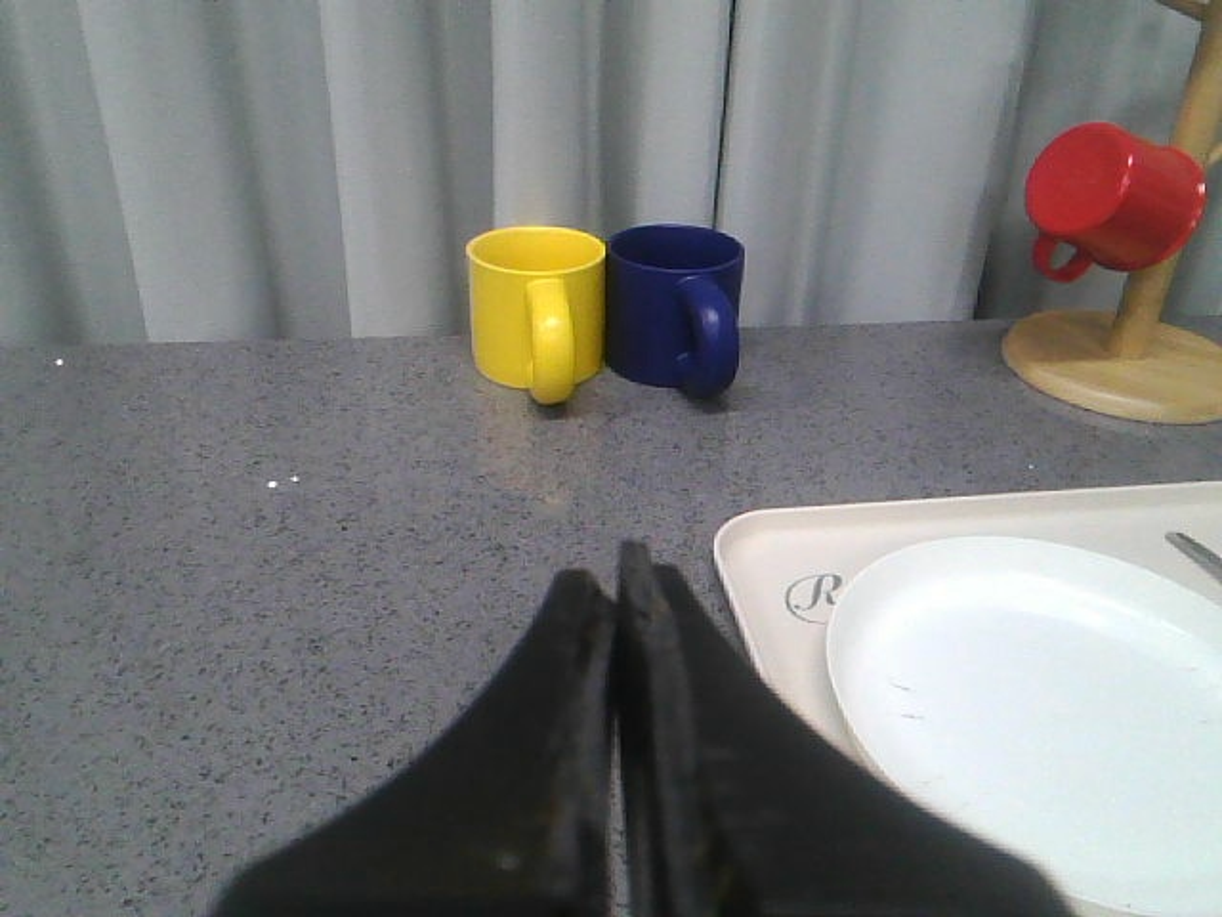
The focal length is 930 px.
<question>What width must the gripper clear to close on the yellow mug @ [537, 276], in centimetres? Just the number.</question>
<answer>8.3</answer>
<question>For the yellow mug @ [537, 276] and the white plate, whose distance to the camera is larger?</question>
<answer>yellow mug</answer>
